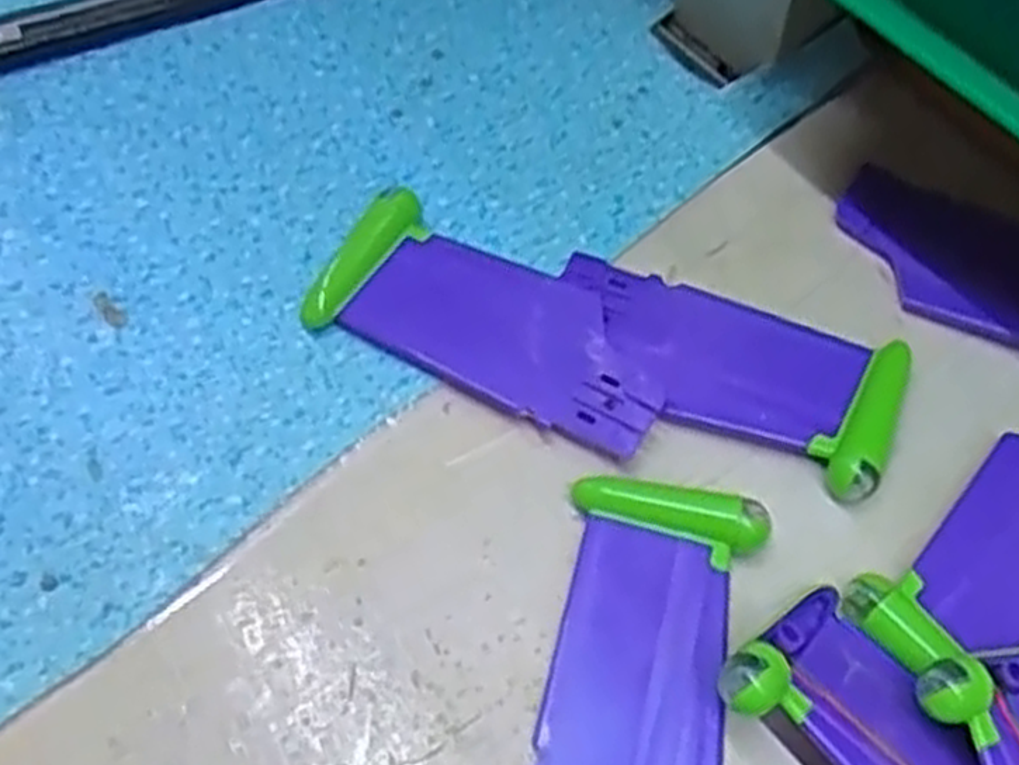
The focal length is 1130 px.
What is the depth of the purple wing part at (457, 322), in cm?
27.8
